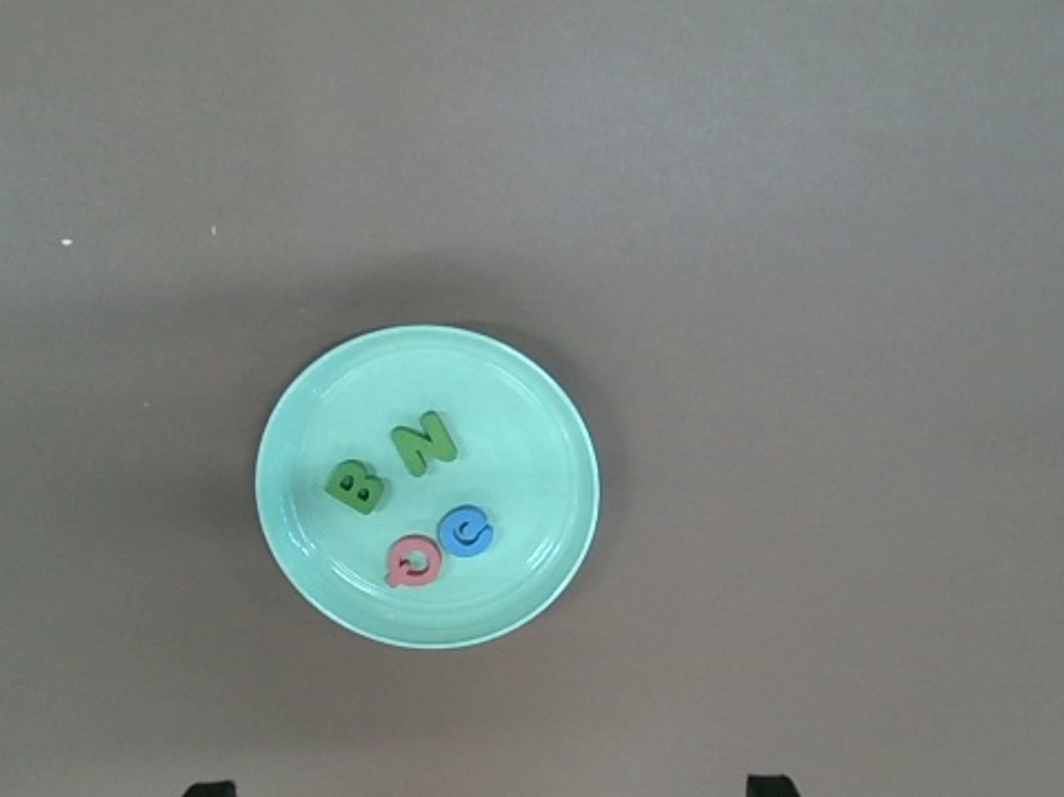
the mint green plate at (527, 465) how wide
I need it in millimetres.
197
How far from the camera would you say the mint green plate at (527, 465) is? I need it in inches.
20.3
